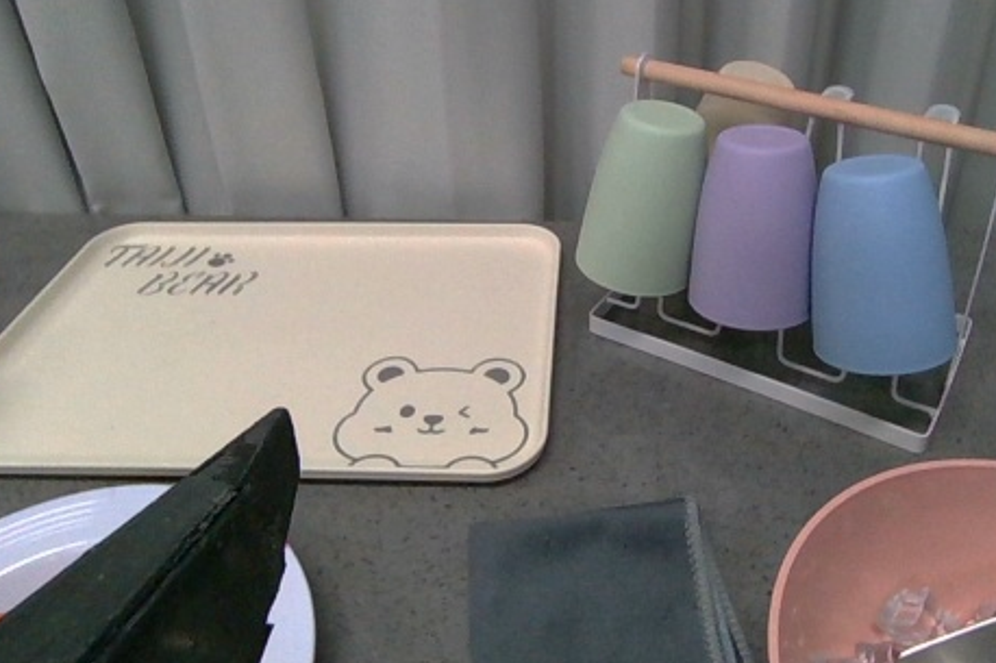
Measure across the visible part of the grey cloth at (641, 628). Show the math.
Physical size ≈ 12.1 cm
Edges: (471, 650), (733, 617)
Size in pixels = √((733 − 471)² + (650 − 617)²) = 264 px
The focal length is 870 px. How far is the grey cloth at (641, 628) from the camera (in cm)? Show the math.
Depth = focal length × physical size ÷ size in pixels = 870 × 12.1 ÷ 264 = 39.9 cm
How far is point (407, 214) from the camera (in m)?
0.754
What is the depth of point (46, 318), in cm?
63.1
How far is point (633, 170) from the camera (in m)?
0.523
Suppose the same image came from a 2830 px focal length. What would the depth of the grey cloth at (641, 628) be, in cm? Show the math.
Depth = focal length × physical size ÷ size in pixels = 2830 × 12.1 ÷ 264 = 129.7 cm
